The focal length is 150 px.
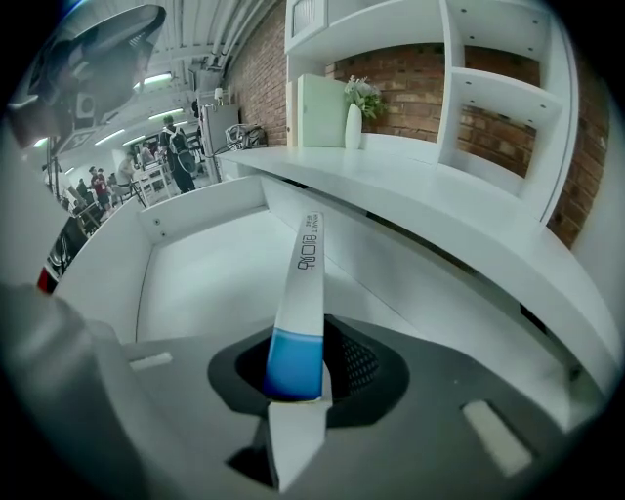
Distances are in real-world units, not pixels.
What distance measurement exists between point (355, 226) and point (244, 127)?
5.700 ft

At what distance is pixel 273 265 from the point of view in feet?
0.70

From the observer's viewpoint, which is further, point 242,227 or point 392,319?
point 242,227

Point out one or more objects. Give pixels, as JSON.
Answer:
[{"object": "tube", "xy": [305, 284]}]

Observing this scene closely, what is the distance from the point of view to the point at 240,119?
185.6 cm

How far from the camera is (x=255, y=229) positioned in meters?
0.28

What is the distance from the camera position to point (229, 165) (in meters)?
0.40

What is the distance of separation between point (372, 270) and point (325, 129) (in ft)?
2.30

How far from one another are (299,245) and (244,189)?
0.934 ft

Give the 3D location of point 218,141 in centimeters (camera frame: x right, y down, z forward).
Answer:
(-151.0, -166.5, 181.7)

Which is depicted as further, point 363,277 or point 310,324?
point 363,277

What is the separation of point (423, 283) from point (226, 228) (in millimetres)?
339

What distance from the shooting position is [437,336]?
11.0cm

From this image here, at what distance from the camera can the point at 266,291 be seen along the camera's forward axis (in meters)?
0.18

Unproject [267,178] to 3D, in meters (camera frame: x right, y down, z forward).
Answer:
(-0.101, -0.148, 0.299)

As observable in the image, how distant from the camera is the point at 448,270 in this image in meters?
0.09

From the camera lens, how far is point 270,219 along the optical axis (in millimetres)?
316

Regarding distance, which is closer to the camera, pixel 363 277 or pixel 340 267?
pixel 363 277
